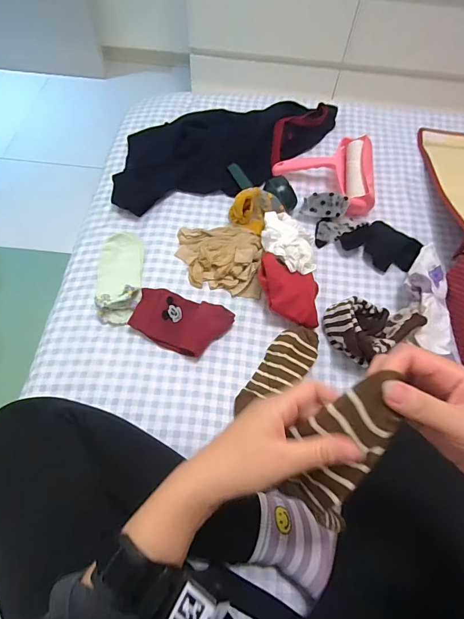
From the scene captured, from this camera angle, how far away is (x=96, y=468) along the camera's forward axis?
400 mm

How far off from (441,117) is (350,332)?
670 millimetres

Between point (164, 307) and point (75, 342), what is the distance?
148 millimetres

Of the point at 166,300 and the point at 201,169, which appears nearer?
the point at 166,300

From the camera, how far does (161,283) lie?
641mm

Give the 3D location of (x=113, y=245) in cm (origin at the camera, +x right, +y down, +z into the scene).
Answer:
(-20.8, -11.3, 65.8)

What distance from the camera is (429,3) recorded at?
1308 mm

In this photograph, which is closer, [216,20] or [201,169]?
[201,169]

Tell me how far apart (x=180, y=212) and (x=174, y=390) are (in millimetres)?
342

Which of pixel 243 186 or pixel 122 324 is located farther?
pixel 243 186

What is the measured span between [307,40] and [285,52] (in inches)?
3.51

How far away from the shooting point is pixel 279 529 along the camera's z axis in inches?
17.68

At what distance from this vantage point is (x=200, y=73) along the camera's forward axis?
152.2 cm

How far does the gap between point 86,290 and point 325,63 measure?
137.1cm

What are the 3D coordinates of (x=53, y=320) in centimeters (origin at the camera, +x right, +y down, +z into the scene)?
(-28.9, 1.8, 60.6)

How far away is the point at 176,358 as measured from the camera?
576 mm

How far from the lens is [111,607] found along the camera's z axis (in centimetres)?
24.7

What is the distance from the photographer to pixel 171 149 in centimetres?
76.0

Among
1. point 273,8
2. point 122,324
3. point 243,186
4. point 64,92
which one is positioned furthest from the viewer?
point 64,92

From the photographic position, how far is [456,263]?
0.633 m

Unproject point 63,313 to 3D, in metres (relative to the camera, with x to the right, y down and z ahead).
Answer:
(-0.275, 0.006, 0.609)

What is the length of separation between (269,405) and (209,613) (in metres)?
0.136

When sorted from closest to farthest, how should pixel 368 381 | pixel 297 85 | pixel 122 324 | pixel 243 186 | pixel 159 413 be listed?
pixel 368 381
pixel 159 413
pixel 122 324
pixel 243 186
pixel 297 85
